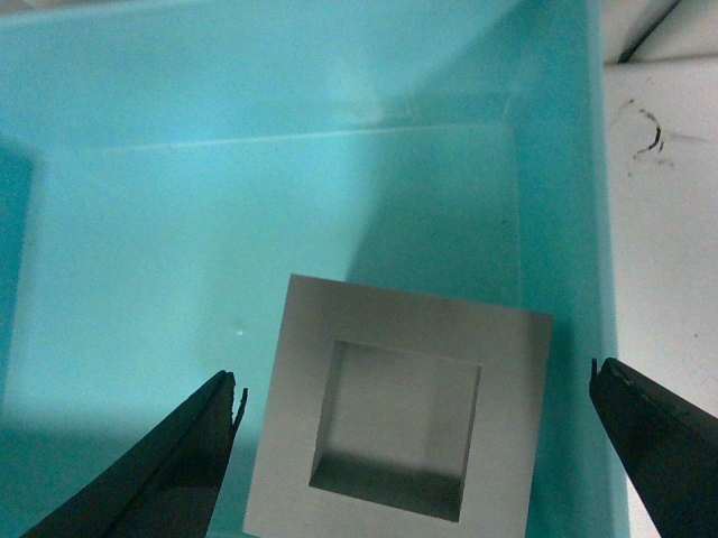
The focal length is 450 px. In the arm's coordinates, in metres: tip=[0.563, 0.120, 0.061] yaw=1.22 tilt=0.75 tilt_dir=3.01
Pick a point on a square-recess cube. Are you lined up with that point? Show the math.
Square-recess cube: pixel (402, 417)
Where the gripper would land if it went straight down: (414, 371)
Error right in the image ≈ -0.005 m
Error up in the image ≈ -0.017 m
Image right, in the arm's axes = (cos(yaw), sin(yaw)) = (cos(1.22), sin(1.22)) = (0.344, 0.939)
Image up, in the arm's axes = (-sin(yaw), cos(yaw)) = (-0.939, 0.344)
Move = error right × image right + error up × image up = -0.005 × (0.344, 0.939) + (-0.017) × (-0.939, 0.344) = (0.014, -0.011) m
New position = tip + move = (0.563, 0.120) + (0.014, -0.011) = (0.577, 0.109) m
Distance to move = √(0.014² + (-0.011)²) = 0.018 m
Lined up (within 0.02 m)? 0.018 < 0.02, so yes
